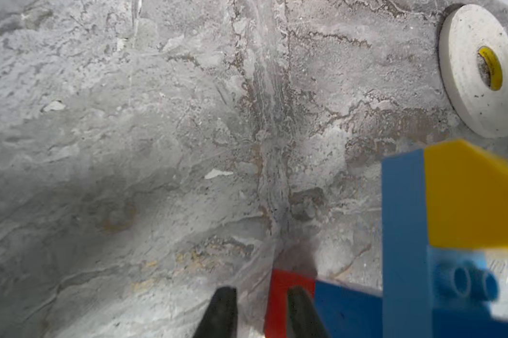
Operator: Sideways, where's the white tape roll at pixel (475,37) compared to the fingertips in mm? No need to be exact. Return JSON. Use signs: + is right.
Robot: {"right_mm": 198}
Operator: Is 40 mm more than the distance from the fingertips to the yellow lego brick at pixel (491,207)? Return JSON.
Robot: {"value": false}
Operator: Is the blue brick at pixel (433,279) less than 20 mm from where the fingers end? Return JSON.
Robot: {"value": false}
